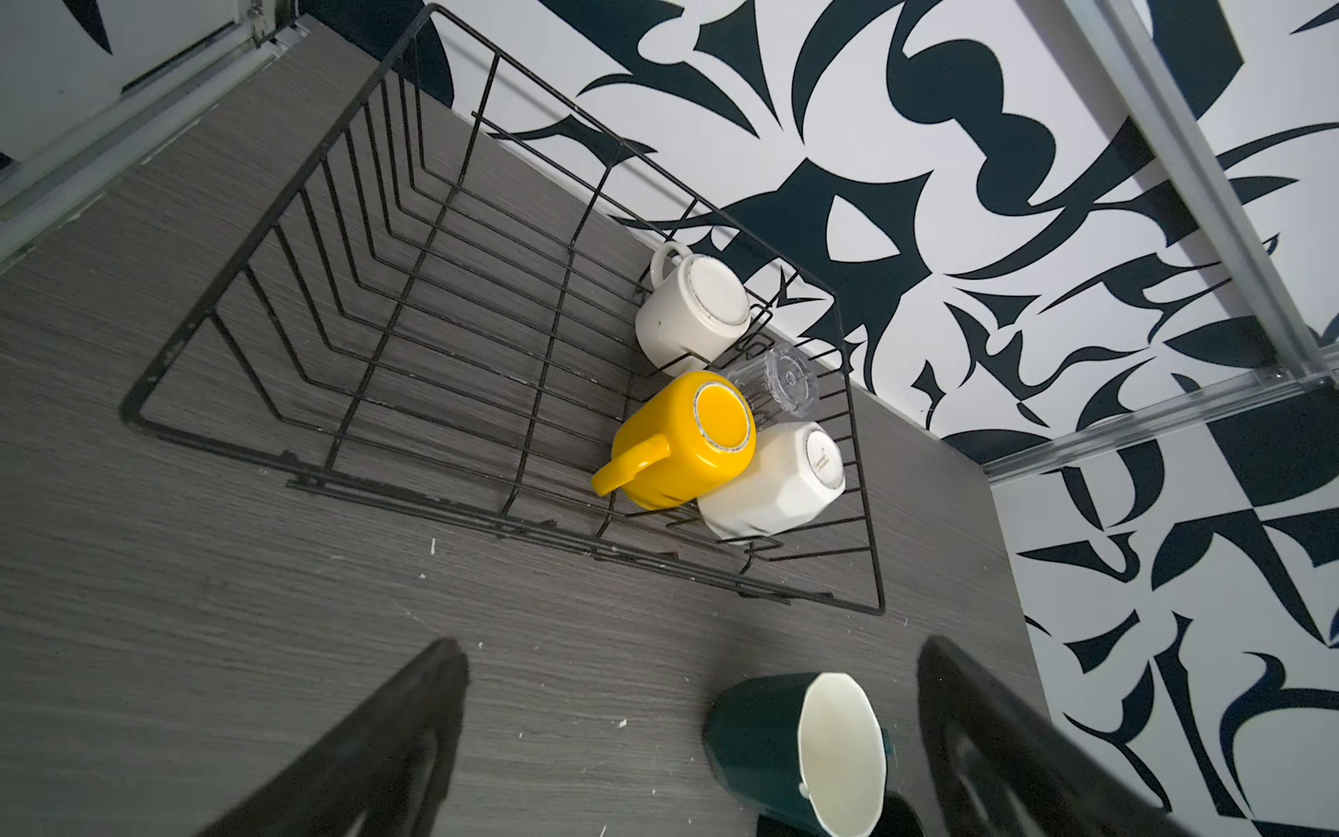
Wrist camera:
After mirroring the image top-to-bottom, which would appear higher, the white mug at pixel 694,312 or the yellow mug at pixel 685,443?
The yellow mug
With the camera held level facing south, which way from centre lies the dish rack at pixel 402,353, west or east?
East
